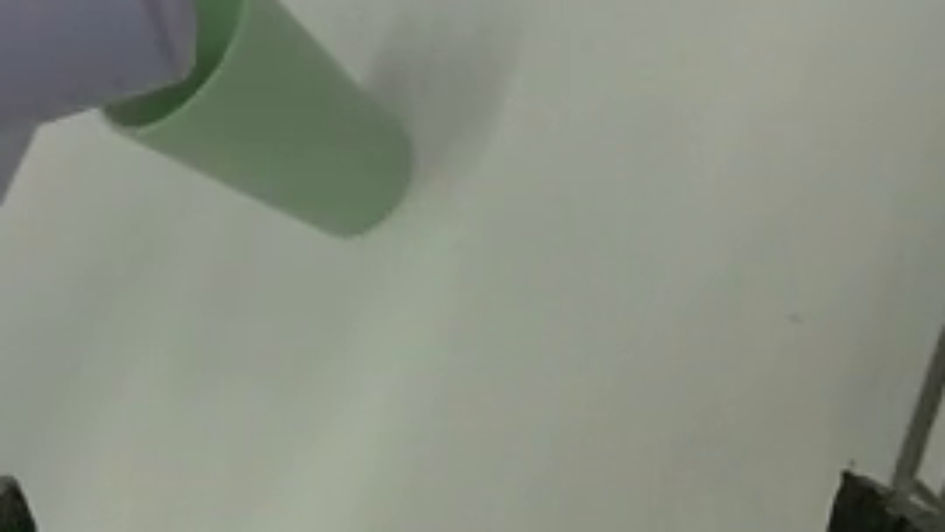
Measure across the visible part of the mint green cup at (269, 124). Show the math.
True size ≈ 7.1 cm
Opposite edges: (234, 186), (317, 40)
Apparent size = √((317 − 234)² + (186 − 40)²) = 168 px
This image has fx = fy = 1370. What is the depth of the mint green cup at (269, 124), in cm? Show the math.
Depth = focal length × true size ÷ apparent size = 1370 × 7.1 ÷ 168 = 57.9 cm
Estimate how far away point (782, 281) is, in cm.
49.5
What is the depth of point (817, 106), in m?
0.515
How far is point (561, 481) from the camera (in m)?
0.517
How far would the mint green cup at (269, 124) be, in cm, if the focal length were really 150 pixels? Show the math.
Depth = focal length × true size ÷ apparent size = 150 × 7.1 ÷ 168 = 6.3 cm
